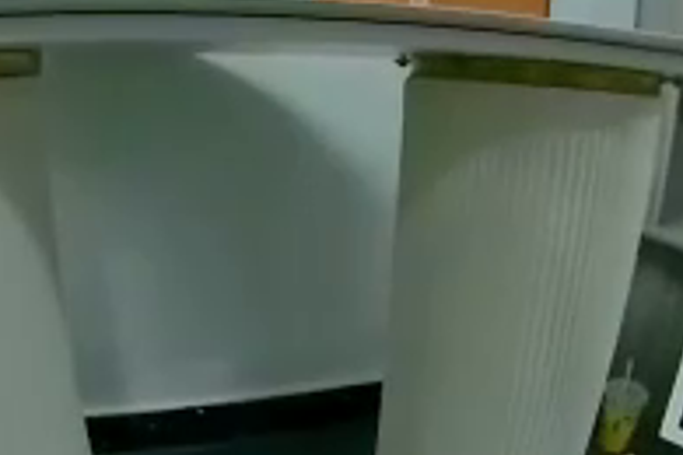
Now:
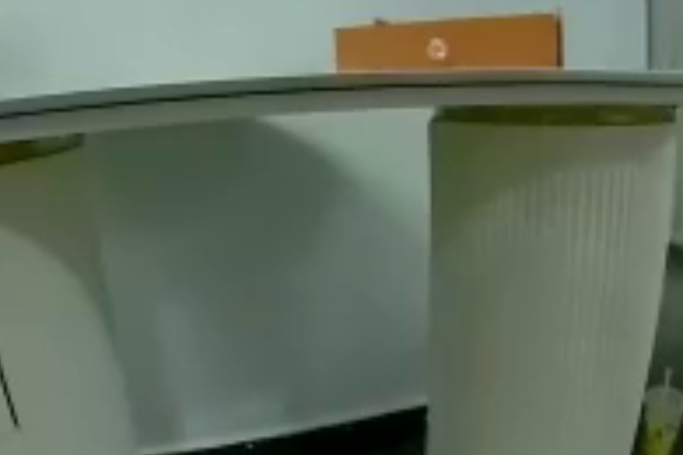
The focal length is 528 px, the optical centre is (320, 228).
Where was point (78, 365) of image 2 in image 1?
[16, 306]
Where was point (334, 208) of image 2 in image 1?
[300, 169]
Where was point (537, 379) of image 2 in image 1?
[498, 353]
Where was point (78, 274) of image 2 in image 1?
[22, 209]
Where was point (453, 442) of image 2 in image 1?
[407, 420]
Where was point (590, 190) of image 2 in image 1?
[567, 157]
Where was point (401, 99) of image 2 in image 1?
[379, 40]
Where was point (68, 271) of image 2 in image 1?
[11, 203]
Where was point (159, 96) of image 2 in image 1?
[113, 6]
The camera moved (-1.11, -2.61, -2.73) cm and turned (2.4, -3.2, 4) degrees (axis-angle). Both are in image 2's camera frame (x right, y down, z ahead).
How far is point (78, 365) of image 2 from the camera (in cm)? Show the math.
Same point in image 1: (16, 306)
Lens distortion: too large to triangulate
Depth by eye ≈ 48.5 cm
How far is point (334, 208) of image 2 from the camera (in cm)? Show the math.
Same point in image 1: (300, 169)
Lens distortion: small
With the camera's turn undone = (300, 169) rotated by (-2.4, 3.2, -4) degrees = (326, 192)
Disparity in y = 192 − 208 = -16 px
Pixels from centre = 192 − 228 = -36 px
Depth = (focal length × move down − pixels from centre × move ahead) ÷ disparity = (528 × (-2.61) − (-36) × (-2.73)) ÷ (-16) = (-1378.08 − 98.28) ÷ (-16) = -1476.36 ÷ (-16) = 92.3 cm
